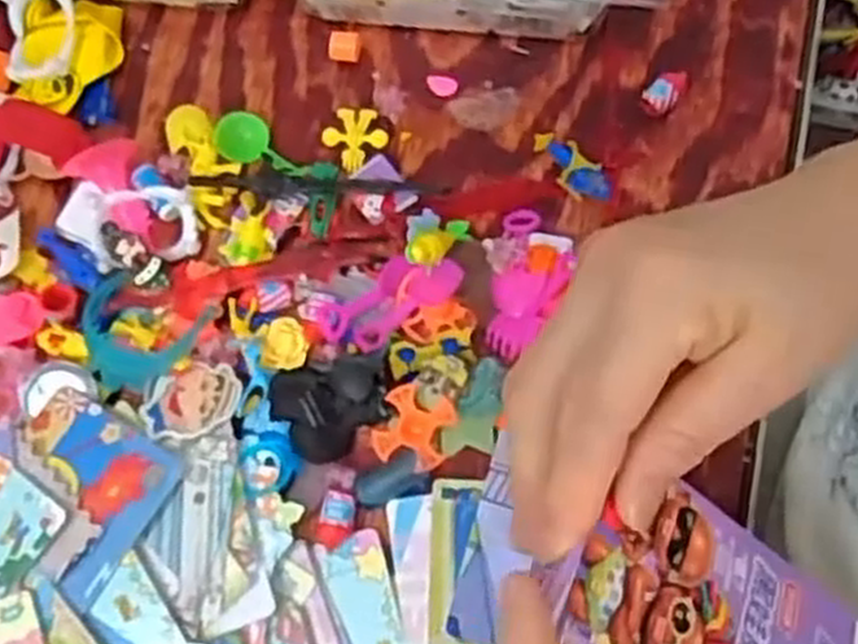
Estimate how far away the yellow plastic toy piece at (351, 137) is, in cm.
42.0
